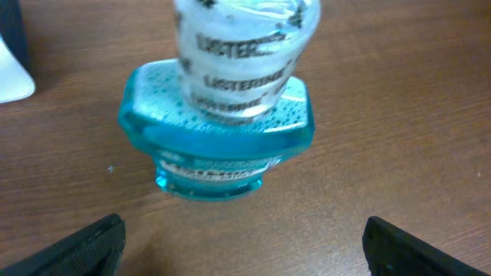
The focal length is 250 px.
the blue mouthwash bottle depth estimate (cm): 8
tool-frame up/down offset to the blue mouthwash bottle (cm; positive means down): -4
